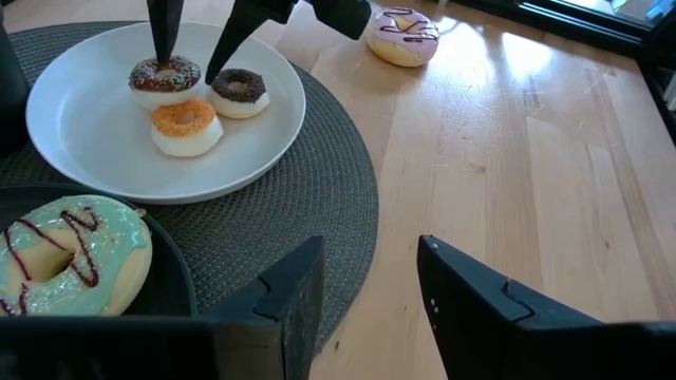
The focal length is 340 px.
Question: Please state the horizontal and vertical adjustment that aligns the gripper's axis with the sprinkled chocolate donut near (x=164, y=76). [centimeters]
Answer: The sideways and vertical offset from the gripper's axis to the sprinkled chocolate donut near (x=164, y=76) is 14.3 cm to the left and 5.1 cm up.

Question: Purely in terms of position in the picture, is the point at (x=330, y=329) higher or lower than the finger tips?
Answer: In the picture, the point at (x=330, y=329) appears lower than the finger tips.

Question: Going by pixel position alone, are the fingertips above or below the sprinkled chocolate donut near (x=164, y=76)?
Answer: In the image, the fingertips are below the sprinkled chocolate donut near (x=164, y=76).

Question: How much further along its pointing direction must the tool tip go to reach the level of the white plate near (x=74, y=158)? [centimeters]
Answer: That'd be 12.7 cm.

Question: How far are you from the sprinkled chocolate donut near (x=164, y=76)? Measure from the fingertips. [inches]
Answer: I estimate 9.0 in.

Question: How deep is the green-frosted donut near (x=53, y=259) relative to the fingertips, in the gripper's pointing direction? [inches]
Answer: That'd be 2.2 in.

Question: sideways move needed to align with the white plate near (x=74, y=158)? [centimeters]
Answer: Roughly 19.2 cm to the left for the white plate near (x=74, y=158).

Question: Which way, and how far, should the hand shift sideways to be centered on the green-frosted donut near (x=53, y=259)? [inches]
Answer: About 6.3 in to the left, I think.

